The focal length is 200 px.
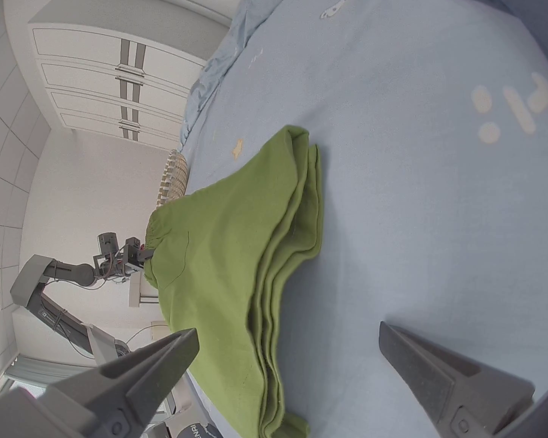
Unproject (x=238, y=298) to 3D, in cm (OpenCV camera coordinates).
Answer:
(-2.4, 5.2, 12.3)

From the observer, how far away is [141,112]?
1.592 m

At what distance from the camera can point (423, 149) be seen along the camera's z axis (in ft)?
0.258

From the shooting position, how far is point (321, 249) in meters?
0.121

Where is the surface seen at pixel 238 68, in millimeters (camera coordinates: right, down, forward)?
(-98, -409, 459)

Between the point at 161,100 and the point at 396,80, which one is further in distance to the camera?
the point at 161,100

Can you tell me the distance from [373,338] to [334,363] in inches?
1.24

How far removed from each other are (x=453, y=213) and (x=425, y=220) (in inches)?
0.50

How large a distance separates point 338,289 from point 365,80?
143mm

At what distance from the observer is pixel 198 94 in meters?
0.809

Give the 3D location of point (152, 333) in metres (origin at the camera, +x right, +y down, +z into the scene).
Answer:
(-2.045, 1.836, 2.611)

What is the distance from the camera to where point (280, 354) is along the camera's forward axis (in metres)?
0.129

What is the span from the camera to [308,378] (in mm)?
103

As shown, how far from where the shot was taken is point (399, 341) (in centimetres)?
6.0

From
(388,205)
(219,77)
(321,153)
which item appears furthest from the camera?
(219,77)

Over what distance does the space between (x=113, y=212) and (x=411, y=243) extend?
361.9cm

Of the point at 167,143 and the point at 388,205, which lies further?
the point at 167,143

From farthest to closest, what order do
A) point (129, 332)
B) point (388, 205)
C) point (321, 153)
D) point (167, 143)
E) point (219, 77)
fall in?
point (129, 332) > point (167, 143) > point (219, 77) > point (321, 153) > point (388, 205)

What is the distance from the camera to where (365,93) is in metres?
0.114

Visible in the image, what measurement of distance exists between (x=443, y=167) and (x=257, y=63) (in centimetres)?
40.2

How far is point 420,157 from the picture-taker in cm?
8.0

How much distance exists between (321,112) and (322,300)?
14.3cm

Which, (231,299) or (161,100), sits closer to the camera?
(231,299)
